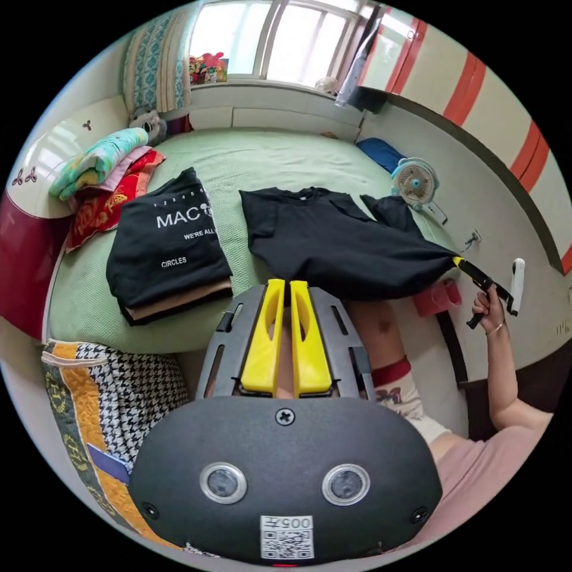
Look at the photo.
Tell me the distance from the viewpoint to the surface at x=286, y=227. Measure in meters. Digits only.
0.493

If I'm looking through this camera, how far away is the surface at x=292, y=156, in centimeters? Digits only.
77.7

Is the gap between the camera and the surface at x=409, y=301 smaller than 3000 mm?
yes

